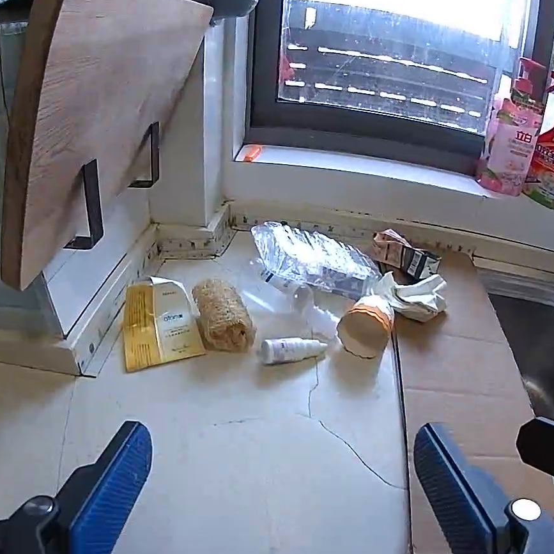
the loofah at (223, 313) len	3.4 inches
gripper opening for the loofah at (223, 313)	2.2 inches
which nearer the wooden cutting board at (89, 134) or the paper cup at (367, 326)	The wooden cutting board
farthest of the dark wrapper at (408, 255) and the small white spray bottle at (290, 348)	The dark wrapper
straight-line distance the dark wrapper at (408, 255) to the yellow packet at (162, 323)	13.8 inches
camera depth of the white counter at (216, 467)	12.7 inches
